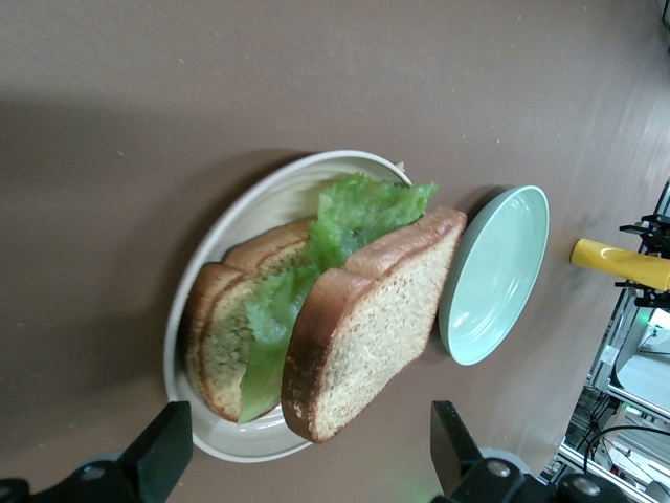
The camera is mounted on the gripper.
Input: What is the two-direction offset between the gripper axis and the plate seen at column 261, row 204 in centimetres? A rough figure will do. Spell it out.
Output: left three centimetres, then up eight centimetres
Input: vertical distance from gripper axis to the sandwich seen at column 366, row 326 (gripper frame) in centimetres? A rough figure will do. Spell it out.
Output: up three centimetres
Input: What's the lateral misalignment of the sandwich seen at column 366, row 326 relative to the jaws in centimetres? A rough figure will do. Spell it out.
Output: right two centimetres
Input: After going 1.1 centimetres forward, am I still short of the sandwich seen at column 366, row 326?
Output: yes
